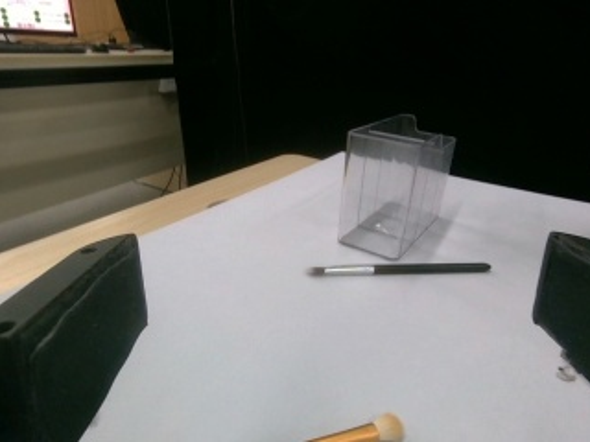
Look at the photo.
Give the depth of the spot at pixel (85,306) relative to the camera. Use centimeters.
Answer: Roughly 6.7 cm.
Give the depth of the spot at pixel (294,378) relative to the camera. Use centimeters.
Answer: Roughly 21.9 cm.
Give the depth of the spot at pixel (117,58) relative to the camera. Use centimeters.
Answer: Roughly 115.2 cm.
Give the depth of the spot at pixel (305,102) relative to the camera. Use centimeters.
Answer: Roughly 117.9 cm.
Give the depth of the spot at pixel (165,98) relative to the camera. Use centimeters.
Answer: Roughly 172.9 cm.
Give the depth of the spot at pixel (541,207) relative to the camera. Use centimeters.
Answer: Roughly 47.1 cm.
